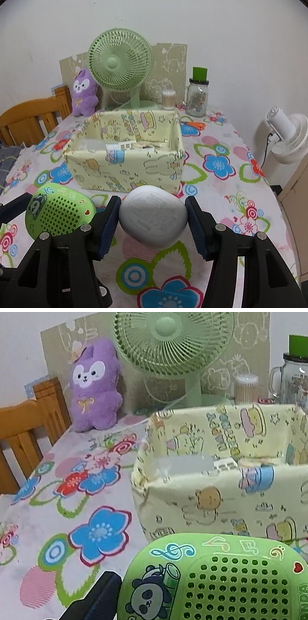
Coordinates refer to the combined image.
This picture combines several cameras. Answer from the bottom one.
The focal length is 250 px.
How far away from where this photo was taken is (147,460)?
246mm

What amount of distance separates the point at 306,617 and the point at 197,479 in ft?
0.420

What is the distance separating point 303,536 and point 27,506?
41.7cm

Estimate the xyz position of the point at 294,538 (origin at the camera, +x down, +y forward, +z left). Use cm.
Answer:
(7.4, 22.1, -14.3)

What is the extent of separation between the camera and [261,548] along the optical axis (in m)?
0.108

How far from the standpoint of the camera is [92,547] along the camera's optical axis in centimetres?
28.6

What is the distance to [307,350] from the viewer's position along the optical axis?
420 mm

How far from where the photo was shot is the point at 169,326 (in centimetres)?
37.0

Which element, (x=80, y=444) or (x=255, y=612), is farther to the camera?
(x=80, y=444)

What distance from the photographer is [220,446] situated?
33.4 centimetres

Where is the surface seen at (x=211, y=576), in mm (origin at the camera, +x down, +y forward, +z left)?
(50, 104, -25)

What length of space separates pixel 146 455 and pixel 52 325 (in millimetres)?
578

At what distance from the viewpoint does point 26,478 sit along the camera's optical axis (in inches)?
31.77

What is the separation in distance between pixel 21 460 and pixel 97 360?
42.8 centimetres

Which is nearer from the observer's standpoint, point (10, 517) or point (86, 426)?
point (10, 517)

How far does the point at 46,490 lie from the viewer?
422 millimetres

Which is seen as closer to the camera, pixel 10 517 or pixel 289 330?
pixel 10 517
